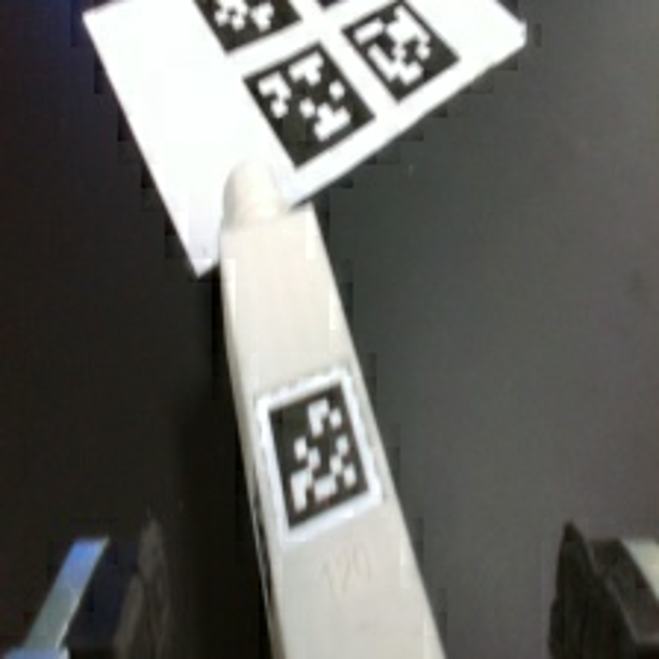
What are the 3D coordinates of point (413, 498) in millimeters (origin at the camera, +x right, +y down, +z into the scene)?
(24, 30, 140)

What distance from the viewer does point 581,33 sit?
10.62 inches

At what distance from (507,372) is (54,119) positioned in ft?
0.64

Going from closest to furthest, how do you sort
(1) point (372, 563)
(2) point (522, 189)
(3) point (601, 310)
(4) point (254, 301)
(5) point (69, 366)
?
(1) point (372, 563)
(4) point (254, 301)
(5) point (69, 366)
(3) point (601, 310)
(2) point (522, 189)

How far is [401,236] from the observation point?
0.19m

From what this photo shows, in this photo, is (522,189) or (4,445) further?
(522,189)

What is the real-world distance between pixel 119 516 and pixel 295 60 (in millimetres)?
153

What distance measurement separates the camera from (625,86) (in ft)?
0.82

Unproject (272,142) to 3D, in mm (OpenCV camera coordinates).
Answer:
(-28, -45, 206)

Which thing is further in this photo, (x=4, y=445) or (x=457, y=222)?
(x=457, y=222)

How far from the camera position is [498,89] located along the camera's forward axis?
0.781 feet

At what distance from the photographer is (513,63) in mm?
250

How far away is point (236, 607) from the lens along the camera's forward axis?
0.12 m

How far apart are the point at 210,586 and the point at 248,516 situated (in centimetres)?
1.5

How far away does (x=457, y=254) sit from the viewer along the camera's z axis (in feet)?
0.61

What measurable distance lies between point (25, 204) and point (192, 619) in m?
0.12

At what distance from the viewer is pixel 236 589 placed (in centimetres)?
12.5

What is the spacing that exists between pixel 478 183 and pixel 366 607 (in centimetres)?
14.2

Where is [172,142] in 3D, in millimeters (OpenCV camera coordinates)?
(-70, -44, 200)

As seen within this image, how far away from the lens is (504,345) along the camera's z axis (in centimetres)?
16.8

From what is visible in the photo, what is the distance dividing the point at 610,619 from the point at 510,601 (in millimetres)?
63

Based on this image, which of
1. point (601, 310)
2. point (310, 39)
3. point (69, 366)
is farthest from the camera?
point (310, 39)

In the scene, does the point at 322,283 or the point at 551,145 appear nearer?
the point at 322,283
